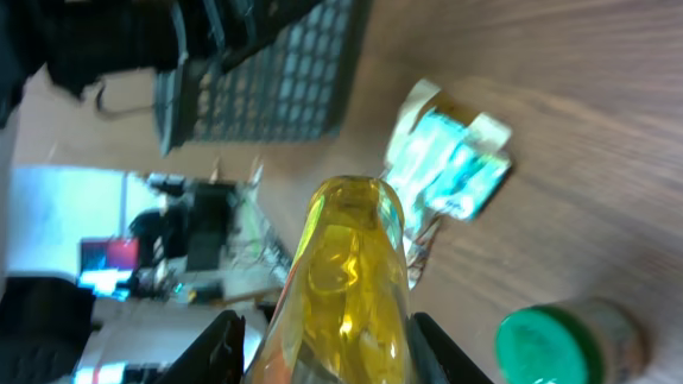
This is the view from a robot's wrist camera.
[request] How far is the spot at (89, 182) away from the spot at (551, 315) (cm)? Number only.
[reply] 442.0
[request] Compute the depth of the spot at (64, 341) in camera coordinates. (Unit: cm) Number only.
[reply] 35.9
[request] Depth-wise, which is further back, the spot at (49, 156) or the spot at (111, 228)?
[reply] spot at (111, 228)
[request] what is the distance from camera to the spot at (6, 341) minus the distance to the spot at (551, 315)
(Unit: cm) Number only.
[reply] 7.8
[request] Roughly how far is the spot at (111, 228) from the spot at (49, 156) in the actual scene (cm)? Number only.
[reply] 367.9
[request] If you measured from the camera, would the spot at (377, 56) or the spot at (89, 182) be closer?
[reply] spot at (377, 56)
